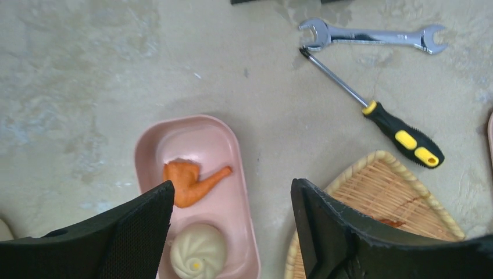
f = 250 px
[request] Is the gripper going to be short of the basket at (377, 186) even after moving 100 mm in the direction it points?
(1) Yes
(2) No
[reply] 2
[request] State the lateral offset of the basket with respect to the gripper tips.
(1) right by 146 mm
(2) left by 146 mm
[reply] 1
